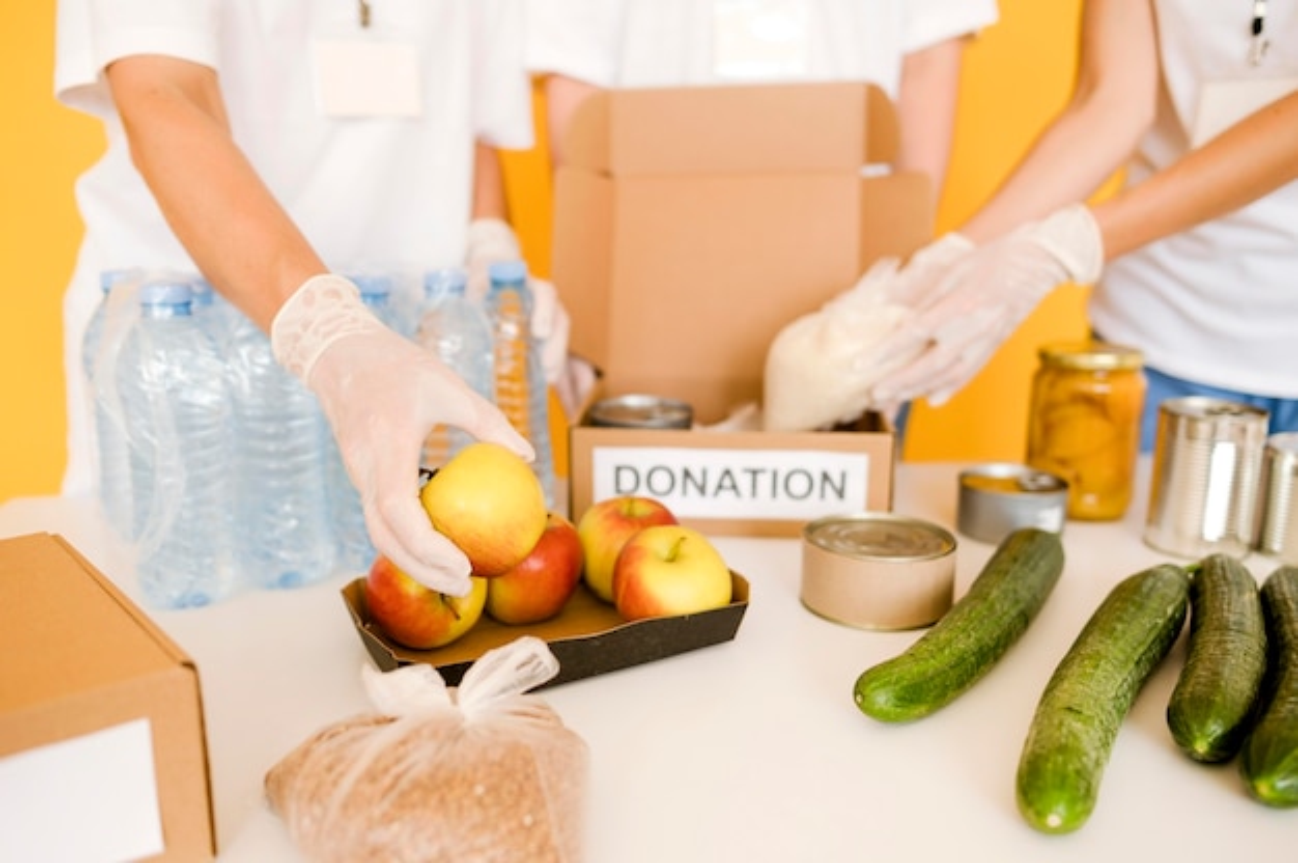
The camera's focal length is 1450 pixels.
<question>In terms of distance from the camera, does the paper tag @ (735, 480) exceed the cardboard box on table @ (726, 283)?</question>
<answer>no</answer>
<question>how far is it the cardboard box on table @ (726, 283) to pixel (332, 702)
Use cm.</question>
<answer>Around 57 cm, point to point.</answer>
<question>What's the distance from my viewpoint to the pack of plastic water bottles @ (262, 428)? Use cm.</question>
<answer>About 101 cm from the camera.</answer>
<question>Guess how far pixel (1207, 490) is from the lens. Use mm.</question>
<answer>It's 1027 mm away.</answer>
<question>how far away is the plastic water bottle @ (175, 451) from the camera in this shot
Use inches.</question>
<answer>It's 37 in away.</answer>
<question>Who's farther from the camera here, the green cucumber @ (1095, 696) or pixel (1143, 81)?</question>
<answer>Pixel (1143, 81), by depth.</answer>
